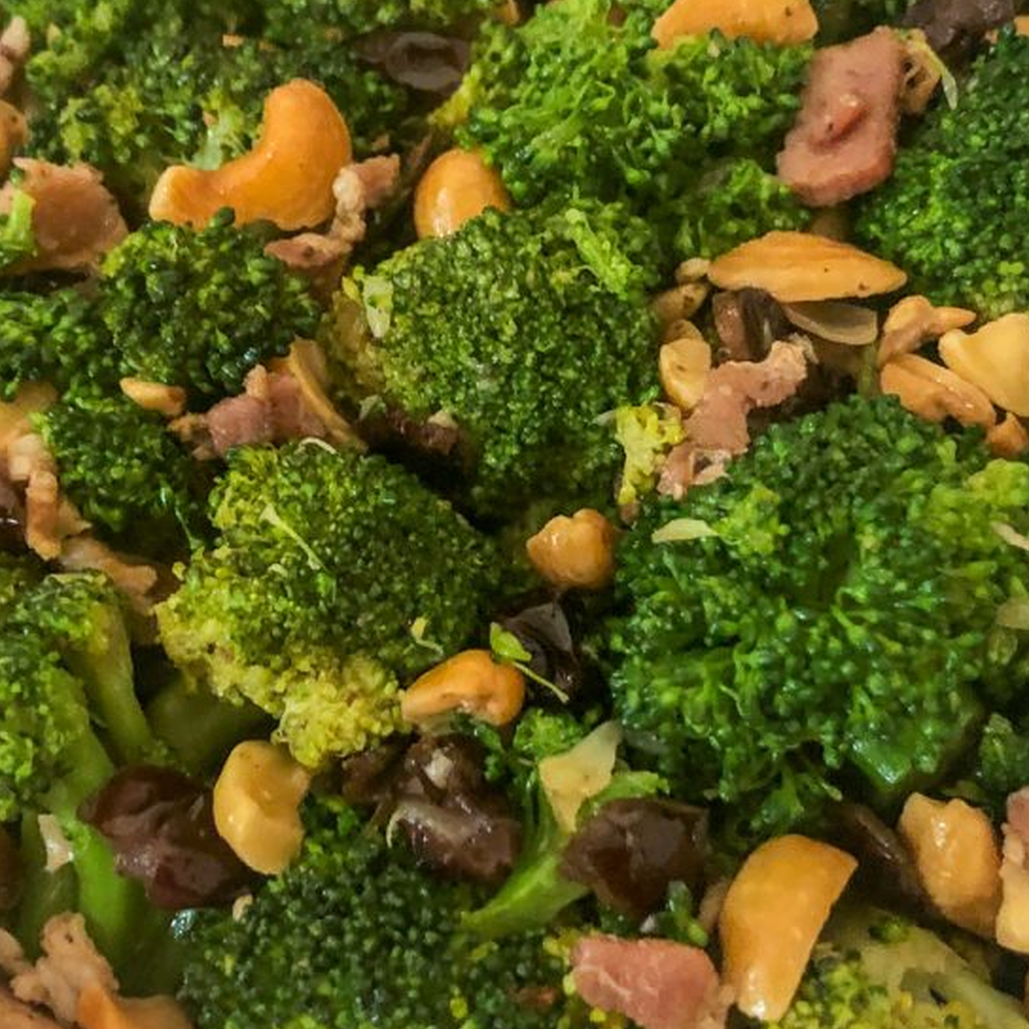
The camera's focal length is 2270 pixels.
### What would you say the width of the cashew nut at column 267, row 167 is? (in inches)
0.6 inches

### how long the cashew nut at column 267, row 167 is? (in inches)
1.0 inches

